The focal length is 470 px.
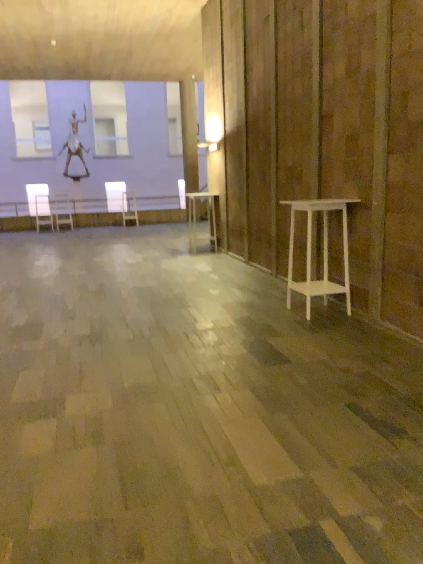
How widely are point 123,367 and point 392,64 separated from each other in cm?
331

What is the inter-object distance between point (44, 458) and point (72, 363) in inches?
52.0

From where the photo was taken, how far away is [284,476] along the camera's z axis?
2279 mm

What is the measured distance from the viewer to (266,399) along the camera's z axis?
10.1 ft

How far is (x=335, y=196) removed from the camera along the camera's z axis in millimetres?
4953

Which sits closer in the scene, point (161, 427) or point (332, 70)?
point (161, 427)

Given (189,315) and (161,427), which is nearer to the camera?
(161,427)

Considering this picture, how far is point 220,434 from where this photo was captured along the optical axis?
8.73ft

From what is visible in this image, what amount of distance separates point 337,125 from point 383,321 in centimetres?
201

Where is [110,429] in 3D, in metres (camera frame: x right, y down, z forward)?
(-0.58, 0.89, 2.74)

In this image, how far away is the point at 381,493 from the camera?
2.13m

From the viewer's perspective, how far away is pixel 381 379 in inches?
130

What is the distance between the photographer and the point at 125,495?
7.10ft

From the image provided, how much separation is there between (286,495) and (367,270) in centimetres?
290

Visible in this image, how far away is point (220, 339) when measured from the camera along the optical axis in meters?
4.22

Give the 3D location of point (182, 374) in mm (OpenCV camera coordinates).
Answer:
(-204, 727, 3479)

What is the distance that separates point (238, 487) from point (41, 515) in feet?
2.88

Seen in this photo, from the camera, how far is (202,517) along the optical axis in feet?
6.60

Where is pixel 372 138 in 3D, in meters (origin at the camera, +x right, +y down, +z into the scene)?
(1.48, -1.25, 4.32)

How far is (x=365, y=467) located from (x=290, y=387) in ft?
3.09

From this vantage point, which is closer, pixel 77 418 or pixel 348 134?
pixel 77 418
